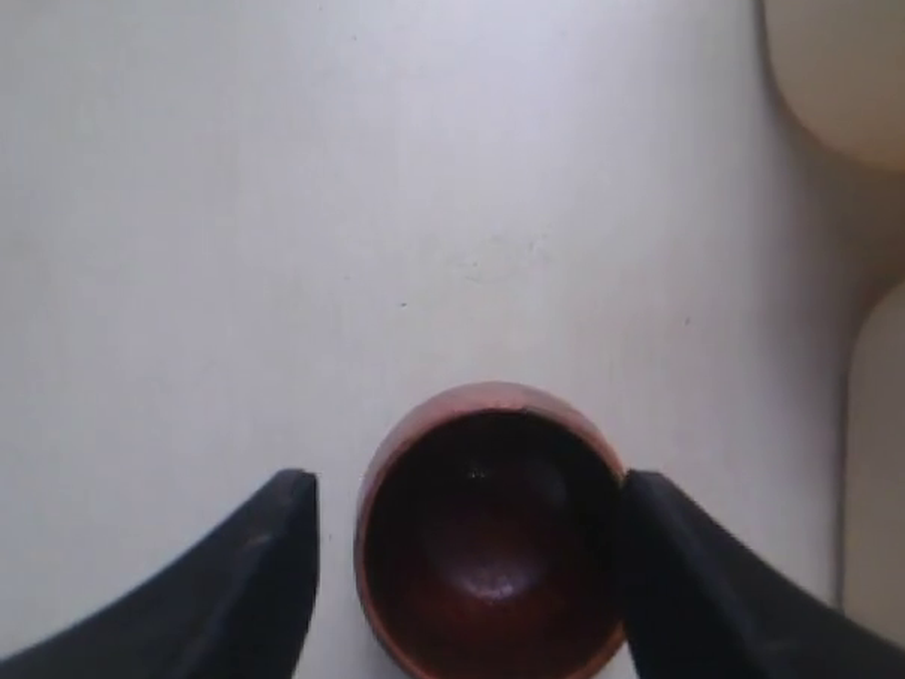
Before grasping, in my camera's picture, do I need to go up or down to point straight at the cup @ (492, 560)?

down

Along the approach vector, what's the offset from the TCP to the cup @ (492, 560)? Report lengths in inches. Leave out the unit.

3.4

